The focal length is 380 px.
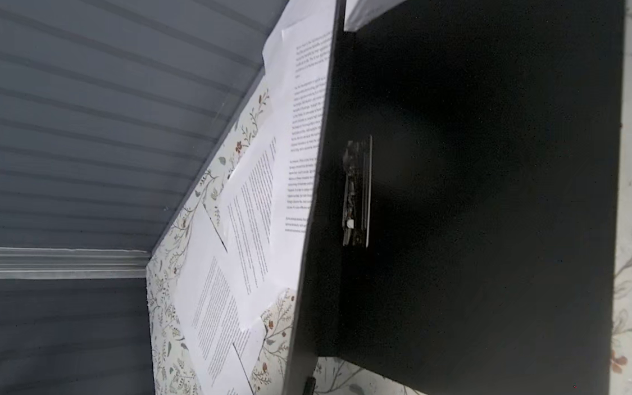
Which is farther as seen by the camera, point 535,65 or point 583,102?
point 535,65

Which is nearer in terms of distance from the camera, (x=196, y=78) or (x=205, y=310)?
(x=196, y=78)

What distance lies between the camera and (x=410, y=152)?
317 mm

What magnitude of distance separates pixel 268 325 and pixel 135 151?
392mm

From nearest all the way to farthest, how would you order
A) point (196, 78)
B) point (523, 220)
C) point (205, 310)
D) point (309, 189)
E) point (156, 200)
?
point (523, 220)
point (309, 189)
point (196, 78)
point (205, 310)
point (156, 200)

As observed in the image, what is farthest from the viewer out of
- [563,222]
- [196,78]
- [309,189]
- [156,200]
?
[156,200]

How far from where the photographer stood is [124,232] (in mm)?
899

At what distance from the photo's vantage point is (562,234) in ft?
0.691

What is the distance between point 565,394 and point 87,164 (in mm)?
737

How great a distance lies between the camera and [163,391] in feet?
2.546

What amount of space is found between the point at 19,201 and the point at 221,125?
1.223 ft

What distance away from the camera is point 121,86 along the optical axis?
588 mm

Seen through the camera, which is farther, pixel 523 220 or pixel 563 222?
pixel 523 220

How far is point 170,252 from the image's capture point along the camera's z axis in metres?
0.813

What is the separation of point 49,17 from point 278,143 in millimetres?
277

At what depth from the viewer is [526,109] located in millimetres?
240

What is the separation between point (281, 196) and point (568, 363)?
0.356m

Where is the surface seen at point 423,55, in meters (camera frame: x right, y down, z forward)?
(0.091, -0.110, 0.318)

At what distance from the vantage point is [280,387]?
1.456 feet

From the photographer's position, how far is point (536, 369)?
8.32 inches

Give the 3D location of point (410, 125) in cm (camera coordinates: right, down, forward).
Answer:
(8.2, -5.7, 32.1)

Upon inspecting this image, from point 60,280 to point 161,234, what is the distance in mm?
214

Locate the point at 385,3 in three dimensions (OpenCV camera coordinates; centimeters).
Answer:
(6.7, -16.7, 36.3)
